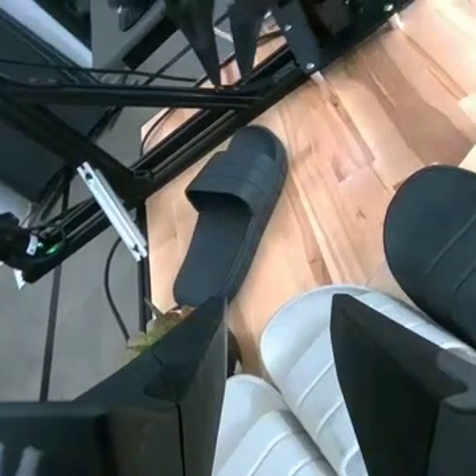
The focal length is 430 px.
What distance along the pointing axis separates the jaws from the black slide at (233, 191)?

Close to 344 mm.

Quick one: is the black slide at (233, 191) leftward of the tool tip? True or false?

true

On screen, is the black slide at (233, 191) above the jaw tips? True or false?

True.

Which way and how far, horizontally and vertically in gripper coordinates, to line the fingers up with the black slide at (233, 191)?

Move 22 mm left and 55 mm down.

